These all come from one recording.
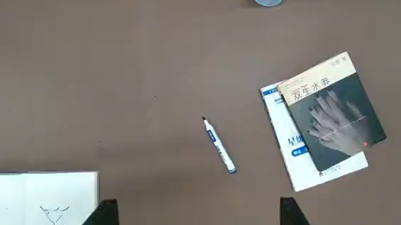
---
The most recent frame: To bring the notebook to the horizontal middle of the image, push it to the left.
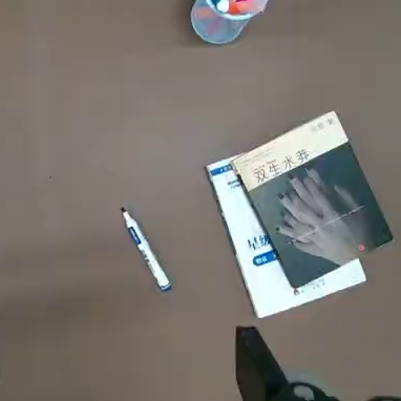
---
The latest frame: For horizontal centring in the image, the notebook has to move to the left.
